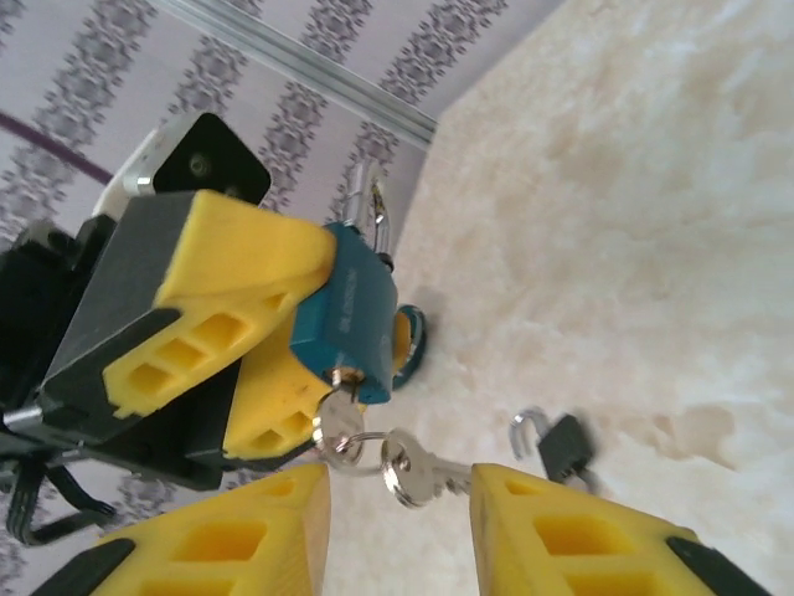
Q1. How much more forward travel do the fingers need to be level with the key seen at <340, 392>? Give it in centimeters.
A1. 2.8 cm

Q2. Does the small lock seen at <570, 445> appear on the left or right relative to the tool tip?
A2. right

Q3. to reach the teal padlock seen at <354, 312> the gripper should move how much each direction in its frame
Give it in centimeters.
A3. 1.1 cm left, 2.0 cm up, 3.5 cm forward

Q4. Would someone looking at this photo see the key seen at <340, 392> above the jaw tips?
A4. yes

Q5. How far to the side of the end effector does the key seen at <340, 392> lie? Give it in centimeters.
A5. 1.4 cm left

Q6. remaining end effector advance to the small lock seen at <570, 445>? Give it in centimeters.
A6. 14.0 cm

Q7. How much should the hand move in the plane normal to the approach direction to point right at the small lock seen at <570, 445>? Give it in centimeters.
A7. 9.6 cm right, 11.6 cm down

